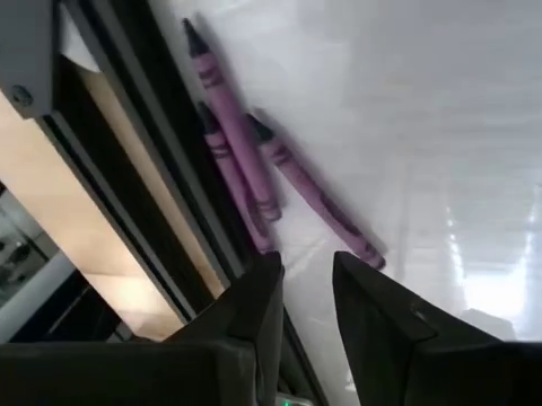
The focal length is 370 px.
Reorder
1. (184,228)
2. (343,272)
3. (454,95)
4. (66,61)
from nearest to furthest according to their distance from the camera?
1. (343,272)
2. (454,95)
3. (66,61)
4. (184,228)

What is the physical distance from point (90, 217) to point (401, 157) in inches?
7.62

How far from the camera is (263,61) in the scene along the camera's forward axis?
0.425 ft

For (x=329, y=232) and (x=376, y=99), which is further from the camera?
(x=329, y=232)

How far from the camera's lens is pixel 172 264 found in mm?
211

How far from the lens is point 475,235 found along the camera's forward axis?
146 millimetres

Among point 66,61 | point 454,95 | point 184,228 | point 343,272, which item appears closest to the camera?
point 343,272

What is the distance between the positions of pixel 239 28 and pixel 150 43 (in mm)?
33

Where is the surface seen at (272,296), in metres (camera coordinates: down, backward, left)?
(0.019, -0.076, 0.000)

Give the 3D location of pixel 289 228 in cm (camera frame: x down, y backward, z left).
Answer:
(1.3, -18.4, -0.9)

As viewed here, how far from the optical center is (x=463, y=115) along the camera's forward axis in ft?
0.386

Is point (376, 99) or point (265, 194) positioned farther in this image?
point (265, 194)

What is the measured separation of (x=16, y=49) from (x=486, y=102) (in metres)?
0.164

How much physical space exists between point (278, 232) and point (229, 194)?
0.036 metres

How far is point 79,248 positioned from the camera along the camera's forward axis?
271 millimetres

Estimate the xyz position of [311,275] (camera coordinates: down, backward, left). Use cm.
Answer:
(4.1, -20.5, -2.3)

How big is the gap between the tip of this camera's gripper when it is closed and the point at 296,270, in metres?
0.098

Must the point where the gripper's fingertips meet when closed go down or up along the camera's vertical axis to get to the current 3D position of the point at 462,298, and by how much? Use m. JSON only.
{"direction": "down", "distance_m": 0.026}

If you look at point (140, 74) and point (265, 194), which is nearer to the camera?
point (140, 74)

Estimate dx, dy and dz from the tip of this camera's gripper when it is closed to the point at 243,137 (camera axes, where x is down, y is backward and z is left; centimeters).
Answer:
(-4.6, -3.6, 2.2)

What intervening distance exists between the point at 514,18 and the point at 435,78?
0.95 inches

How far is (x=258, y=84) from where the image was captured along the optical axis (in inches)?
5.36

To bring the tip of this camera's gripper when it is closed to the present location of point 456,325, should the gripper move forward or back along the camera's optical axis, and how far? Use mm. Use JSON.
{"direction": "back", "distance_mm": 46}

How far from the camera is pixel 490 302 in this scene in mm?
169

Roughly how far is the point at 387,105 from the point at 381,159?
0.023m

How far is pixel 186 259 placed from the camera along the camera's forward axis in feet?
0.716

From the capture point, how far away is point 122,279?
0.278 metres
